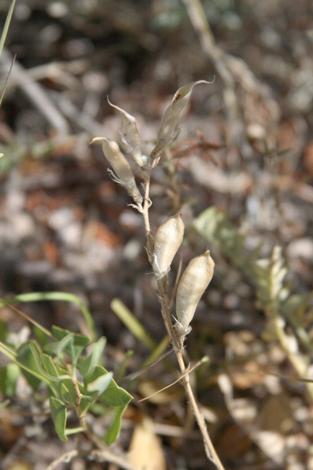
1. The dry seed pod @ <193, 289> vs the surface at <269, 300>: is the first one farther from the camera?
No
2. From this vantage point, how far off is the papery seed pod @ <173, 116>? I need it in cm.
10.3 cm
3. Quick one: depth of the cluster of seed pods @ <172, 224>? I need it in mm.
102 mm
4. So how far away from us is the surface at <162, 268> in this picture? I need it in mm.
101 mm
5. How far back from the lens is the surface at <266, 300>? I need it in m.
0.153 m
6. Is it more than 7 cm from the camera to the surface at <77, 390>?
Yes
